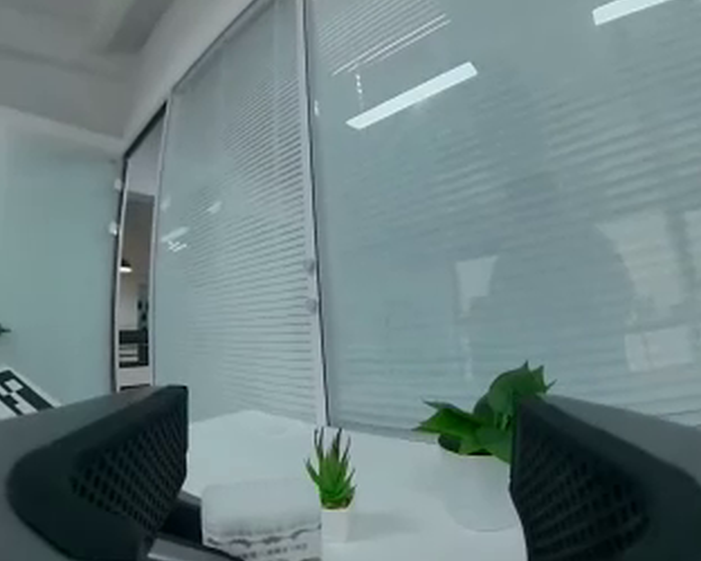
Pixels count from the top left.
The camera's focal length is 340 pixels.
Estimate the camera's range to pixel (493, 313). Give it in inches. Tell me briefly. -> Roughly 21.6in.
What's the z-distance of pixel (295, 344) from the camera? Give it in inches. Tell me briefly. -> Around 32.5in.
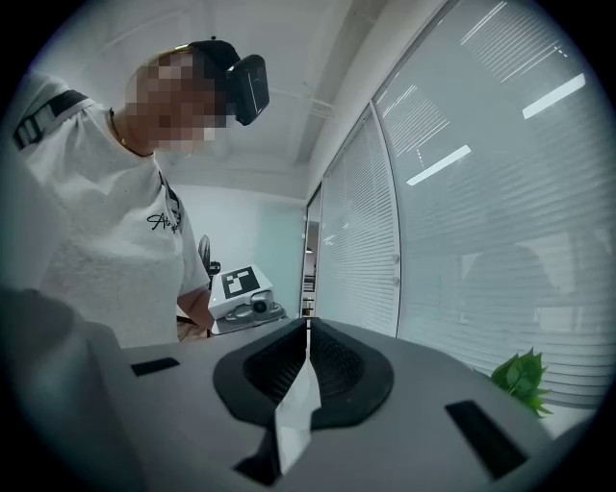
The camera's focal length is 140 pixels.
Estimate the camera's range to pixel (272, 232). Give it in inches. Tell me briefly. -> Roughly 92.0in.
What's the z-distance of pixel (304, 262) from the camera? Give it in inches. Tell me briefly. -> Around 93.4in.
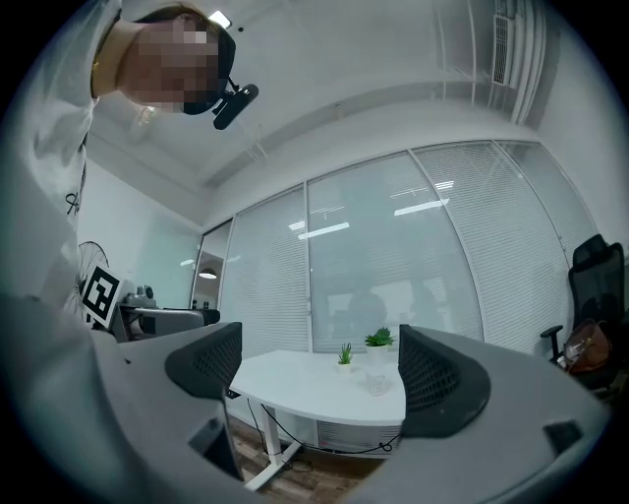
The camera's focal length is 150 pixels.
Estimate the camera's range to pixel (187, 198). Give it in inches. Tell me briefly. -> Roughly 74.1in.
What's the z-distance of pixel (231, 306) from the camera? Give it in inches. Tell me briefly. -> Around 50.4in.
